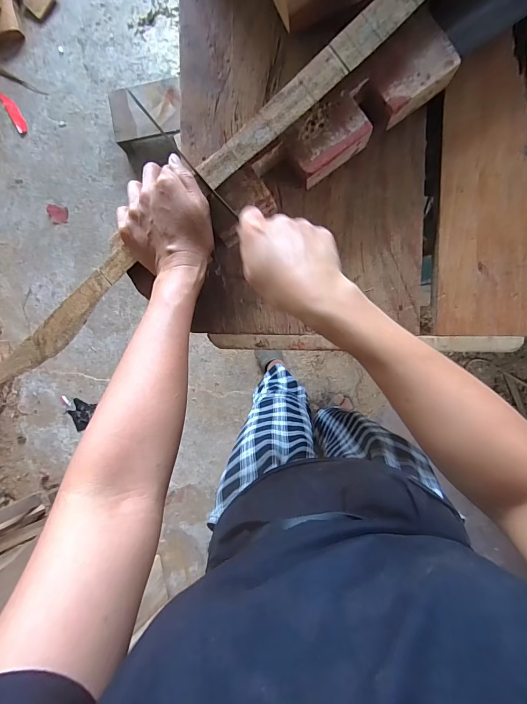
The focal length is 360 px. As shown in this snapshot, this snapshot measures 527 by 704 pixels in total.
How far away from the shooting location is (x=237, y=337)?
434 millimetres

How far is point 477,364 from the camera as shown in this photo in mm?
1202

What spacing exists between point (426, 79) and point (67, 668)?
51.8 cm

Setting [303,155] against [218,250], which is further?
[218,250]

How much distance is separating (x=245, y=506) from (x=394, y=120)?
17.83 inches

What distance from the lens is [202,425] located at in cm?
129.8

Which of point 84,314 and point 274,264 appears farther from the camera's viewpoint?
point 84,314

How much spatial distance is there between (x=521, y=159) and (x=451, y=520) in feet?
1.325

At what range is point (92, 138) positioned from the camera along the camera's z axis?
1280mm

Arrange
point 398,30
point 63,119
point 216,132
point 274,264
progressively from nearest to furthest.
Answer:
point 274,264
point 398,30
point 216,132
point 63,119

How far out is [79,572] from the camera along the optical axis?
0.602 ft

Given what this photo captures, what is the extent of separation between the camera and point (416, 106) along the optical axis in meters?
0.381

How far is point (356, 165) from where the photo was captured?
0.412m

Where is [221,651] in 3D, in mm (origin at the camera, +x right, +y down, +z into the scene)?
(-19, 137, 164)

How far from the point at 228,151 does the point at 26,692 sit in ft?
1.355

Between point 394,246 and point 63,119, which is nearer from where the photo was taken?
point 394,246

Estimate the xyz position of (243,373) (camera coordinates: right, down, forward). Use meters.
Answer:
(-0.070, 0.078, 1.278)

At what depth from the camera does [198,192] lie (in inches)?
14.09

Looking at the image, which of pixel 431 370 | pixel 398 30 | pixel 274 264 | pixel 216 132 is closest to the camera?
pixel 431 370

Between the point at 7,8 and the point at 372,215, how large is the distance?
65.34 inches

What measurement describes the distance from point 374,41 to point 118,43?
1.340 metres

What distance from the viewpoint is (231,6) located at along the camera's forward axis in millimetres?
411

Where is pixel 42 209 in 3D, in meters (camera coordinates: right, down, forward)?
(-0.811, -0.521, 1.307)
